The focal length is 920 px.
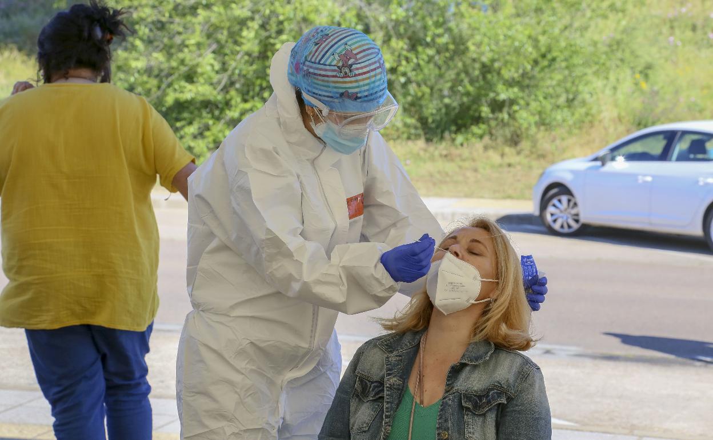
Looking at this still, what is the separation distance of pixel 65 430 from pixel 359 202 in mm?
1483

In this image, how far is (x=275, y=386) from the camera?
2902mm

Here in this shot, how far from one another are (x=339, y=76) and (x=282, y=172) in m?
0.33

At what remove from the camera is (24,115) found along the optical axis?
3.34 metres

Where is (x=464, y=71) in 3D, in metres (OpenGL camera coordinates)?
(2.32, 3.20, -19.80)

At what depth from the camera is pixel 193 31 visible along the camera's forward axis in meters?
18.1

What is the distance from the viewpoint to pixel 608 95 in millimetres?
19969

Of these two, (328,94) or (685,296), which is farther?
(685,296)

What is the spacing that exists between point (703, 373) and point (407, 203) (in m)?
3.86

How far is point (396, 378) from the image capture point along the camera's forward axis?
2.78 m

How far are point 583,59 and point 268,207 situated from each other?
59.5 ft

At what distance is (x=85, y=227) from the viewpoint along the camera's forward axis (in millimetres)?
3385

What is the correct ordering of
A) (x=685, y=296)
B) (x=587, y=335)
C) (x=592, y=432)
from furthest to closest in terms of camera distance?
(x=685, y=296), (x=587, y=335), (x=592, y=432)

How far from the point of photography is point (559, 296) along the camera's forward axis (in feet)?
28.8

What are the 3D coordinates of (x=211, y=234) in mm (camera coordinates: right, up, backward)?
(-452, -45, -2871)

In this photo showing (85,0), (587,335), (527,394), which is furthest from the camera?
(85,0)

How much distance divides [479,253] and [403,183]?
1.40 feet

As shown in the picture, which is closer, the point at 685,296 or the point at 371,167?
the point at 371,167

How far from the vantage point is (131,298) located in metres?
3.47

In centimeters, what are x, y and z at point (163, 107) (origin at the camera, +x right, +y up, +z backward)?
(-391, 228, -1864)

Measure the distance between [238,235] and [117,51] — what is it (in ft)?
58.4

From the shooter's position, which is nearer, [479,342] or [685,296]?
[479,342]

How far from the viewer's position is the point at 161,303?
809cm
